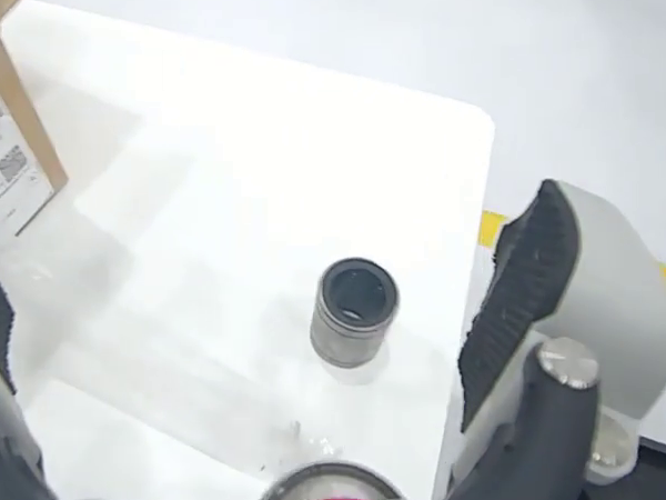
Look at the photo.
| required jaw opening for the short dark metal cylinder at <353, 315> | 48mm. |
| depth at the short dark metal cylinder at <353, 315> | 330mm. |
